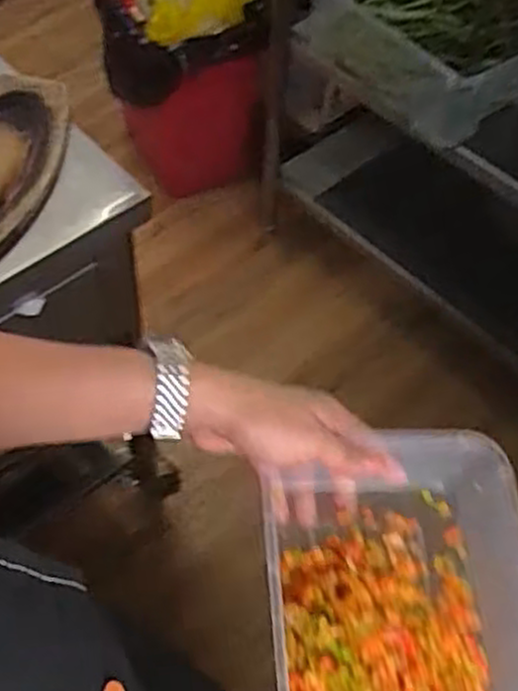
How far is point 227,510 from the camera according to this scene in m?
1.462

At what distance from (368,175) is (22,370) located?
140.4 cm

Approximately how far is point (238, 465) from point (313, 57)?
2.534 feet

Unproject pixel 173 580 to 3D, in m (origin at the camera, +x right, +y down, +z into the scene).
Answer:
(-0.166, 0.453, 1.434)

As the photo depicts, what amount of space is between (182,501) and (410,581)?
3.373 ft

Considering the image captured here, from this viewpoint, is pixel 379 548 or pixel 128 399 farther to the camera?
pixel 379 548

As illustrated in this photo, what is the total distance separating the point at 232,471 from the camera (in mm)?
1468

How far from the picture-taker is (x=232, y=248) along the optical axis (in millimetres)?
1850

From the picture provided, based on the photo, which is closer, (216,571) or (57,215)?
(57,215)

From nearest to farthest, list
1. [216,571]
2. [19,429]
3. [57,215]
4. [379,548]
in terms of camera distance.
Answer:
[19,429], [379,548], [57,215], [216,571]

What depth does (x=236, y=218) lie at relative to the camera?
1844mm

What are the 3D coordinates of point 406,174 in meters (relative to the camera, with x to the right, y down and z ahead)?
(0.293, -0.343, 1.691)

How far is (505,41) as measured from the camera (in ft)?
4.417

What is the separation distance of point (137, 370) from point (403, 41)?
42.02 inches

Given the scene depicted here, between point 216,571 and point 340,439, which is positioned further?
point 216,571

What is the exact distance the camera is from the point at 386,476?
49.4 cm

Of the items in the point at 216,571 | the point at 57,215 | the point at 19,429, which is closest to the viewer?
the point at 19,429

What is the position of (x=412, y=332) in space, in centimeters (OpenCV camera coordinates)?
(32.0, -2.0, 172.3)

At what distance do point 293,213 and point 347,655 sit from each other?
1433 mm

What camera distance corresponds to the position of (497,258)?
1.674 meters

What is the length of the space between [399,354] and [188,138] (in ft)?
2.221

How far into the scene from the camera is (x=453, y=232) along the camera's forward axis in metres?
1.698

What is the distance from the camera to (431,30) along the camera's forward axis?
1298 mm
